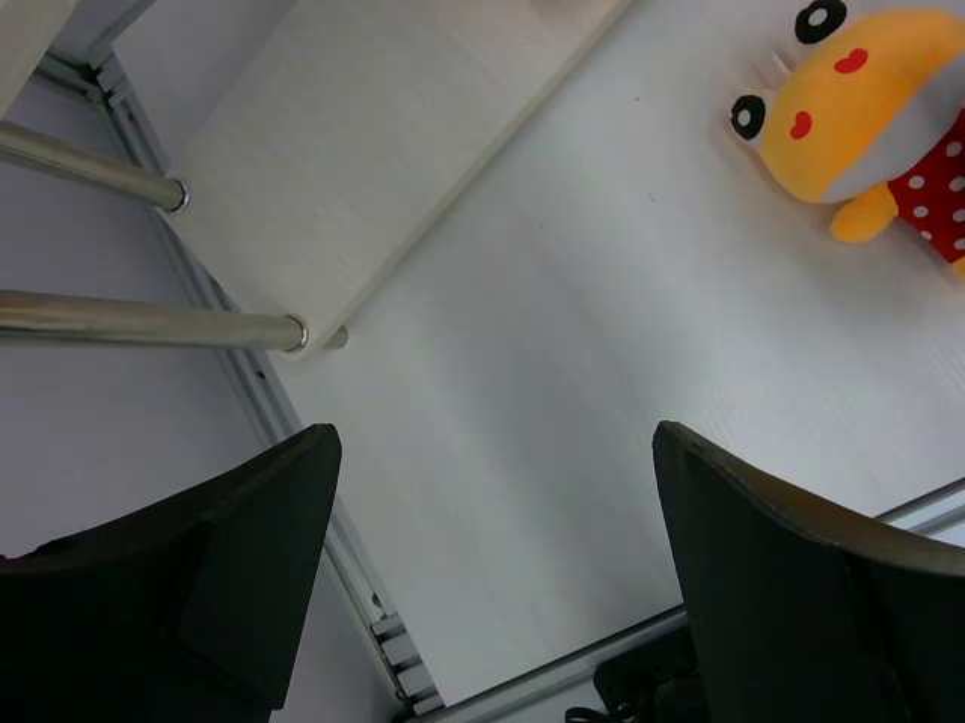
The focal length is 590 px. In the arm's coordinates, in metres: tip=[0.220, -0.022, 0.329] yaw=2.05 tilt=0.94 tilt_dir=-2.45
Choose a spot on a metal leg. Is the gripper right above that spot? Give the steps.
Metal leg: at (35, 317)
Going straight down, the gripper lands at: (616, 401)
Error right in the picture ≈ -0.220 m
Error up in the picture ≈ 0.043 m
Picture right, in the arm's axes = (cos(yaw), sin(yaw)) = (cos(2.05), sin(2.05)) = (-0.461, 0.887)
Picture up, in the arm's axes = (-sin(yaw), cos(yaw)) = (-0.887, -0.461)
Move = error right × picture right + error up × picture up = -0.220 × (-0.461, 0.887) + 0.043 × (-0.887, -0.461) = (0.063, -0.215) m
Goal = tip + move = (0.220, -0.022) + (0.063, -0.215) = (0.283, -0.237) m
Length of the move = √(0.063² + (-0.215)²) = 0.224 m
Lined up (within 0.02 m)? 0.224 ≥ 0.02, so no
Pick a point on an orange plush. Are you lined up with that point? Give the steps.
Orange plush: at (863, 128)
Going straight down, the gripper lands at: (616, 401)
Error right in the picture ≈ 0.151 m
Error up in the picture ≈ 0.162 m
Picture right, in the arm's axes = (cos(yaw), sin(yaw)) = (cos(2.05), sin(2.05)) = (-0.461, 0.887)
Picture up, in the arm's axes = (-sin(yaw), cos(yaw)) = (-0.887, -0.461)
Move = error right × picture right + error up × picture up = 0.151 × (-0.461, 0.887) + 0.162 × (-0.887, -0.461) = (-0.213, 0.059) m
Goal = tip + move = (0.220, -0.022) + (-0.213, 0.059) = (0.007, 0.037) m
Length of the move = √((-0.213)² + 0.059²) = 0.221 m
Lined up (within 0.02 m)? 0.221 ≥ 0.02, so no
